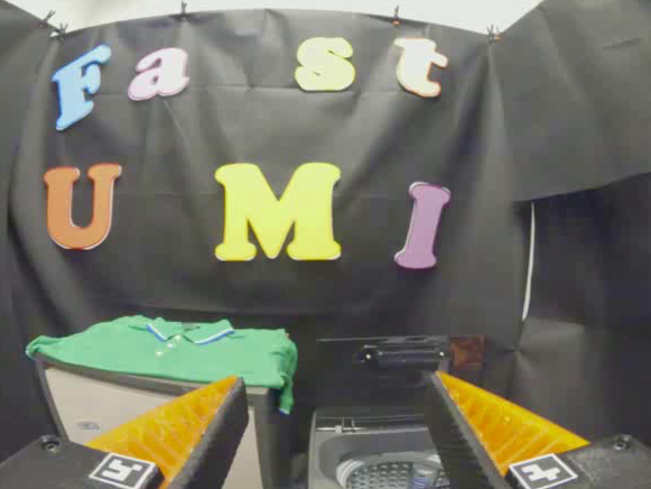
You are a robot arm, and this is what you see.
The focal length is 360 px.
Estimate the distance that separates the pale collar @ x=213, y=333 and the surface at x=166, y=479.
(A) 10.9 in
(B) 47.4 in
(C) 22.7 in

C

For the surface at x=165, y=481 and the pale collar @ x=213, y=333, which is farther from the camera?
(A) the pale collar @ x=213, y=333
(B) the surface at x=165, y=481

A

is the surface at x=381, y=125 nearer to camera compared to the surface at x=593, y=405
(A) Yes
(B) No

B

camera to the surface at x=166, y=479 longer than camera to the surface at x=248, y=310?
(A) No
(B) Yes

A

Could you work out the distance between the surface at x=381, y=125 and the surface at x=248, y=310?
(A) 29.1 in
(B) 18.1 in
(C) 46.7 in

A

